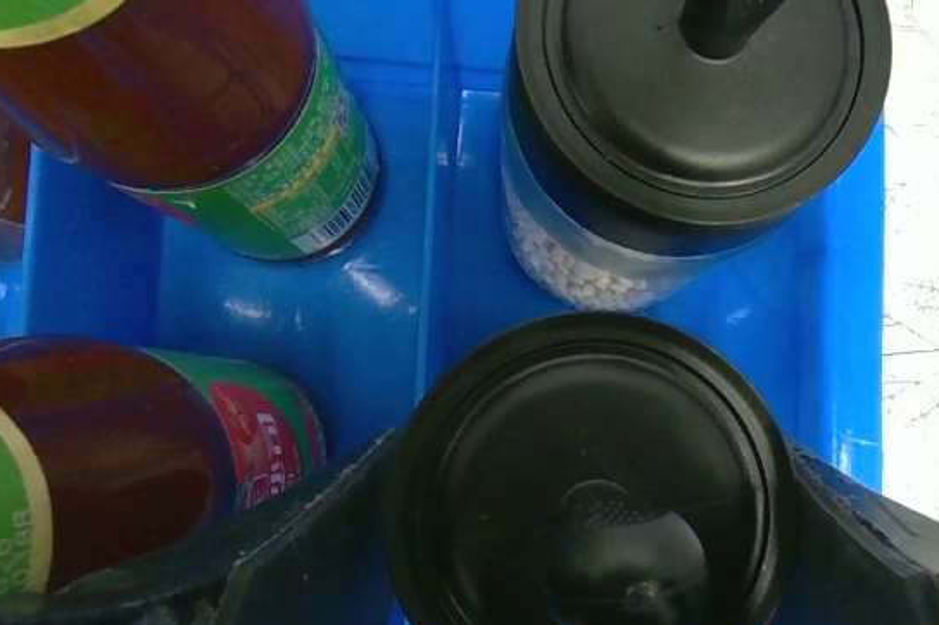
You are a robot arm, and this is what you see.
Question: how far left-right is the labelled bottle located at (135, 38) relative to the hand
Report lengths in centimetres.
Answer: left: 5.7

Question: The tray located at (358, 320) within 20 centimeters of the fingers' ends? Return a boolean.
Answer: true

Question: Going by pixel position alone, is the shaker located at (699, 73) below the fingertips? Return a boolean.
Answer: false

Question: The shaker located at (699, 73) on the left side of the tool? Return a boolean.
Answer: false

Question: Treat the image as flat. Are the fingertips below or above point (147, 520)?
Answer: above

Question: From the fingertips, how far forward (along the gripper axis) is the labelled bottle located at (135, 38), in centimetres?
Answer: 1.1

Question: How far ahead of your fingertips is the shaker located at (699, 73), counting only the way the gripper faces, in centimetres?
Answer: 2.4

